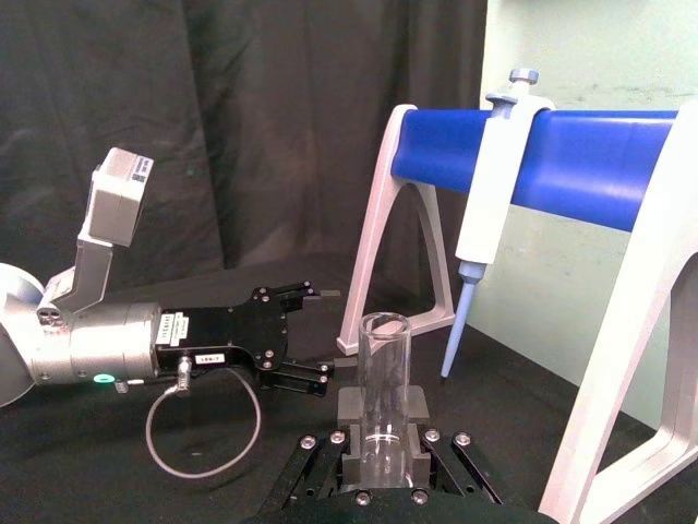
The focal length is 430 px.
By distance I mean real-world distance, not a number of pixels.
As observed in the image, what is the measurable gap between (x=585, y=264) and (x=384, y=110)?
1.448 ft

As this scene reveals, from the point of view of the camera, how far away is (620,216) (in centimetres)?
25.2

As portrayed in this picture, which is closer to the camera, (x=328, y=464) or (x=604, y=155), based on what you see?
(x=328, y=464)

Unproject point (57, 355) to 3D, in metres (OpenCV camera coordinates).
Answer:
(-0.198, 0.063, 0.290)

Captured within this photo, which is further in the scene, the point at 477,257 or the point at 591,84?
the point at 591,84

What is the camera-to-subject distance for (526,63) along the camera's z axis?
0.741 m

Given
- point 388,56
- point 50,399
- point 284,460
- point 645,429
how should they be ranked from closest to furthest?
point 284,460, point 645,429, point 50,399, point 388,56

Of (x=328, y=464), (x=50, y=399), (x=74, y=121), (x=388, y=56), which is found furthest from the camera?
(x=388, y=56)

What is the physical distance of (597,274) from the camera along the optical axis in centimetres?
70.7

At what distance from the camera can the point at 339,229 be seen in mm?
855

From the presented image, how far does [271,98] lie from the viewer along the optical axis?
71.7cm

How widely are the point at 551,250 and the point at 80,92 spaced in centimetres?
79.5

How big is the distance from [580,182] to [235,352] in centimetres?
26.9

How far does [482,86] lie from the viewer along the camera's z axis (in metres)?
0.826

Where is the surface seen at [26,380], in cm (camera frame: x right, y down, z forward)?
(-23.0, 8.4, 30.4)

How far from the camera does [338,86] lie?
29.47 inches

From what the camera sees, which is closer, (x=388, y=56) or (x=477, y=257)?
(x=477, y=257)

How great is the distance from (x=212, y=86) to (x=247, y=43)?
8.9cm

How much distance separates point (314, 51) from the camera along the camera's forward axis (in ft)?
2.351

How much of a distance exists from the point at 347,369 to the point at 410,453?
0.201 metres

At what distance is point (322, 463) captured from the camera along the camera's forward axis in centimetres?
13.1

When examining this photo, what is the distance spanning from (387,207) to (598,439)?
29.7 centimetres

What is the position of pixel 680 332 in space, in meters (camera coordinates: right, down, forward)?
(0.231, 0.049, 0.296)
